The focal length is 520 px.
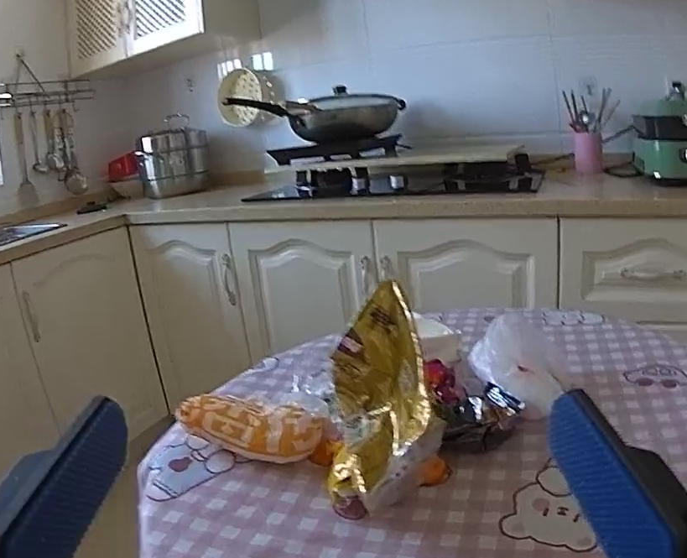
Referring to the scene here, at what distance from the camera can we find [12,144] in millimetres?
1607

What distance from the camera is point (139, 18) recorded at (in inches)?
62.18

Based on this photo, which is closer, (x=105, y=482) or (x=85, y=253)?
(x=105, y=482)

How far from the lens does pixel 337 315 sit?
1.26 meters

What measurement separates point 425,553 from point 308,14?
5.721 ft

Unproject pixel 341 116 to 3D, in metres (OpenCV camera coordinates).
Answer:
(-0.004, -0.435, 1.338)

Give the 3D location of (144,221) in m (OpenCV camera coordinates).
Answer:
(-0.590, -0.165, 1.452)

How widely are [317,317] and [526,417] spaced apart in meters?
0.91

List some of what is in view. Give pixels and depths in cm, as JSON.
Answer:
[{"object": "gold foil bag", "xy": [381, 396], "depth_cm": 35.7}, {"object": "counter", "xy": [583, 194], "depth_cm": 98.5}, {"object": "orange snack bag", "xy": [247, 426], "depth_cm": 39.3}, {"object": "white crumpled bag", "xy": [515, 362], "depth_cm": 42.5}]

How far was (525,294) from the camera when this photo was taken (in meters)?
1.03

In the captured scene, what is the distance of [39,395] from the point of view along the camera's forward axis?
121.3 cm

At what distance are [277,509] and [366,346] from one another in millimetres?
135

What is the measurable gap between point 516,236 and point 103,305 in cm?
114.8

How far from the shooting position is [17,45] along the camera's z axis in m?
1.55

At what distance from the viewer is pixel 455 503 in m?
0.33

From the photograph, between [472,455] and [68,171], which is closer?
[472,455]

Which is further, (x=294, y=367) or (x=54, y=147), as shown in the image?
(x=54, y=147)

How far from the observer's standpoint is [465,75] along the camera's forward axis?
1.48 m
